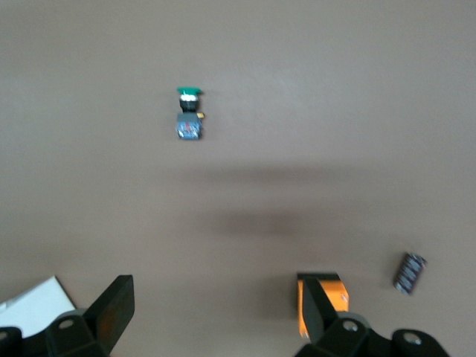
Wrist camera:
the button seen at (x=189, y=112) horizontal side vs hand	Left
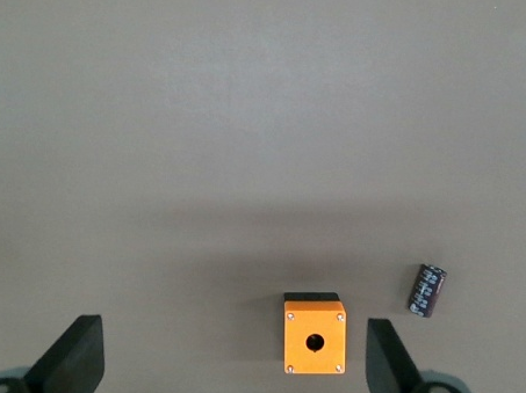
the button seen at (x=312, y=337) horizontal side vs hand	Right
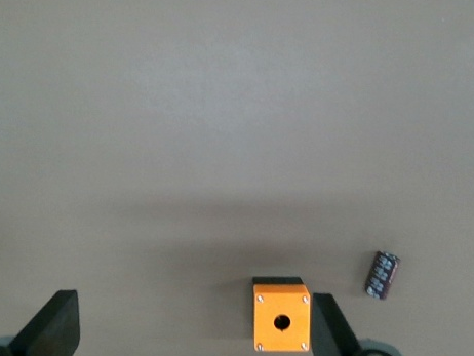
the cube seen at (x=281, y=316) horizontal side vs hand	Right
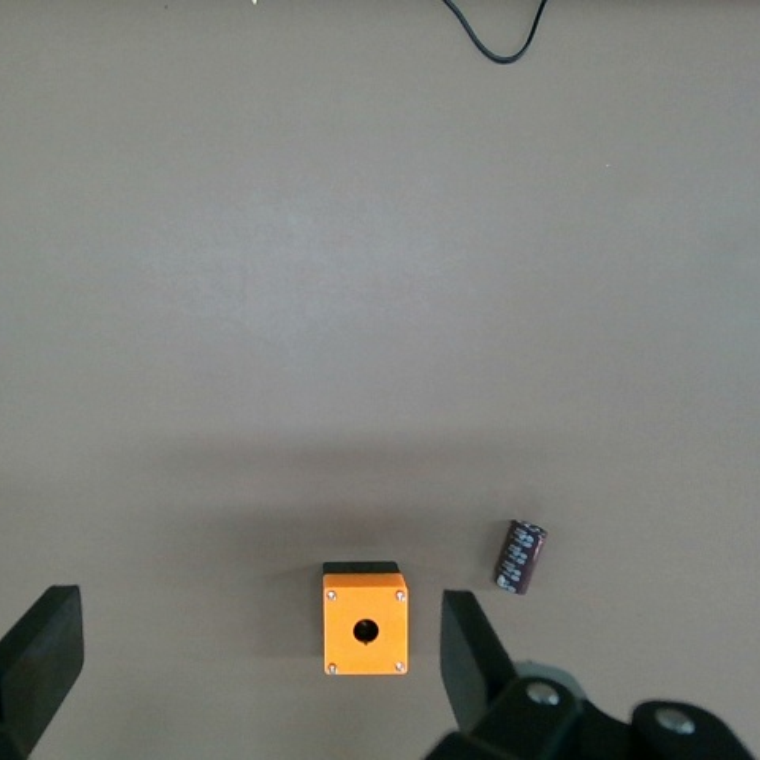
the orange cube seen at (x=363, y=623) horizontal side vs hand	Right
